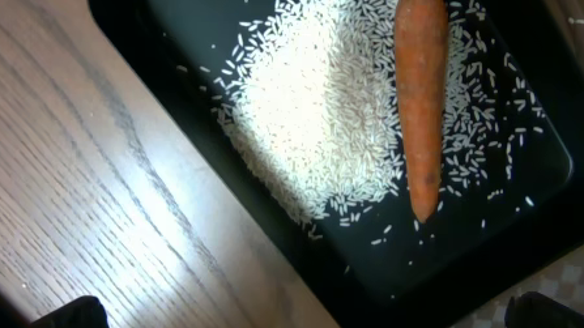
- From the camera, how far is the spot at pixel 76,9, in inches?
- The spot at pixel 76,9 sits about 9.7 in away.
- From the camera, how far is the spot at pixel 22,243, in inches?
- The spot at pixel 22,243 sits about 11.0 in away.
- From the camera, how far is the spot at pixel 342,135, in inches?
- The spot at pixel 342,135 sits about 10.1 in away.
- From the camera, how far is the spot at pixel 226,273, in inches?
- The spot at pixel 226,273 sits about 11.1 in away.
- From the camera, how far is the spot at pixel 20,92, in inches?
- The spot at pixel 20,92 sits about 10.1 in away.
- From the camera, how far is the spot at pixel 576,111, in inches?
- The spot at pixel 576,111 sits about 9.3 in away.
